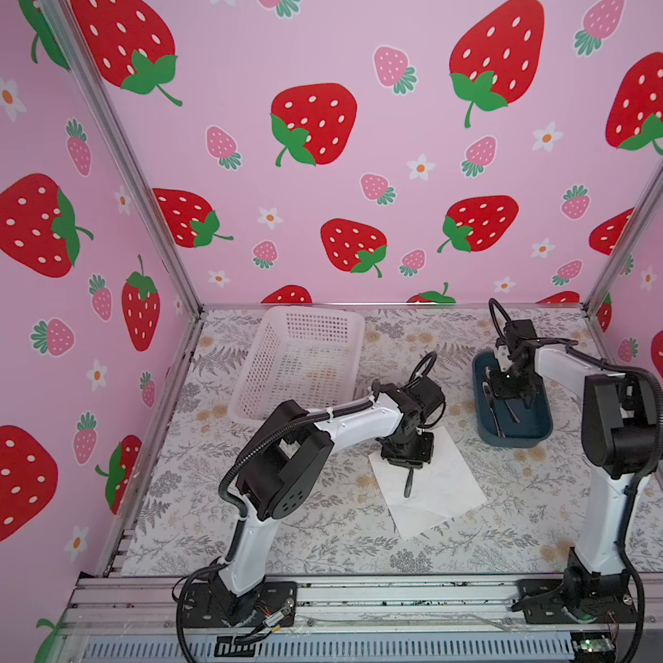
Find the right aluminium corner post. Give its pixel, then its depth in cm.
(649, 226), 103.6 cm
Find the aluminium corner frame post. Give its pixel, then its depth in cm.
(190, 277), 119.4 cm
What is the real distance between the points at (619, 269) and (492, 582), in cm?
87.7
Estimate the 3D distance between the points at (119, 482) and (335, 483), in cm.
47.8
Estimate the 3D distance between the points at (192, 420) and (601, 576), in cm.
88.3
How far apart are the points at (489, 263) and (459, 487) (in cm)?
61.8
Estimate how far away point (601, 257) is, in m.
1.158
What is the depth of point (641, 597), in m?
0.666
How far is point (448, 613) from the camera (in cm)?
74.6
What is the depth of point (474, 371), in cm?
102.5
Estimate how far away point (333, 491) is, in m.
0.893
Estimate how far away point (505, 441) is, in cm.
96.5
